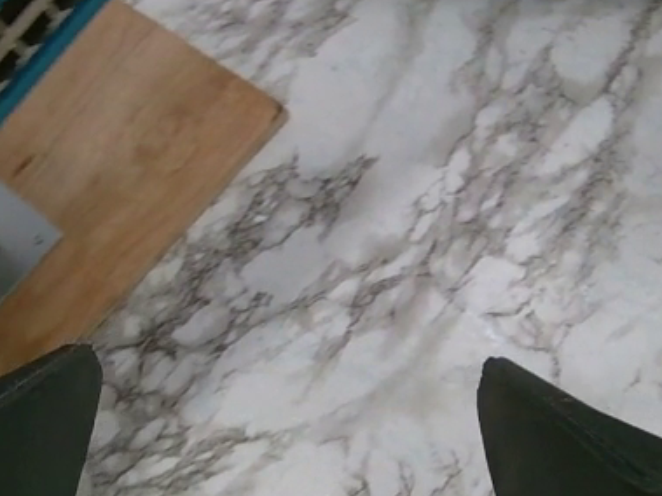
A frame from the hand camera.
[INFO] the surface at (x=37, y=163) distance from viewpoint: 48.8 cm
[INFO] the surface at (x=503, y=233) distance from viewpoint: 45.3 cm
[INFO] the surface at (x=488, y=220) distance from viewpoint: 45.7 cm
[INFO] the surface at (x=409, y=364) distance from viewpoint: 42.4 cm
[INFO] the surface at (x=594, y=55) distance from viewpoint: 50.0 cm
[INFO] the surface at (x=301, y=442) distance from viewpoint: 41.0 cm
